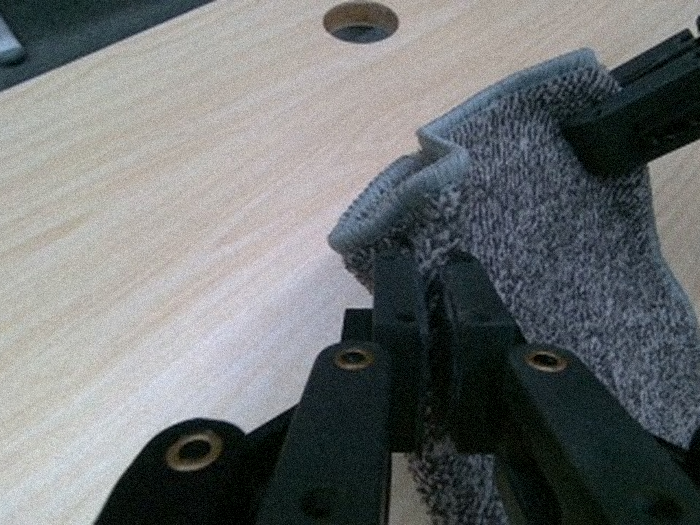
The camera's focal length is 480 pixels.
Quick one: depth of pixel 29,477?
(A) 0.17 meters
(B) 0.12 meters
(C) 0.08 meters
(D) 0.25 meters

(A) 0.17 meters

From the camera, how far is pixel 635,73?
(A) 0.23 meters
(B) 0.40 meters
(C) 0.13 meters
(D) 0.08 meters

(C) 0.13 meters

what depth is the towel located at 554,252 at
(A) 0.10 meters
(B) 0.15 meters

(B) 0.15 meters

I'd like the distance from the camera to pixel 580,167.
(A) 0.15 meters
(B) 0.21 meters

(A) 0.15 meters

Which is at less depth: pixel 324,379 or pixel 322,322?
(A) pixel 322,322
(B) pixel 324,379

(B) pixel 324,379

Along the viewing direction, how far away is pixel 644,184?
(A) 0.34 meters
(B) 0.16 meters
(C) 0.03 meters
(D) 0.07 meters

(B) 0.16 meters

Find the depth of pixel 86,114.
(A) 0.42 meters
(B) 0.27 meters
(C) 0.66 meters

(B) 0.27 meters

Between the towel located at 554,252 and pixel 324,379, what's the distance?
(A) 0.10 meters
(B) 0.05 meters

(A) 0.10 meters

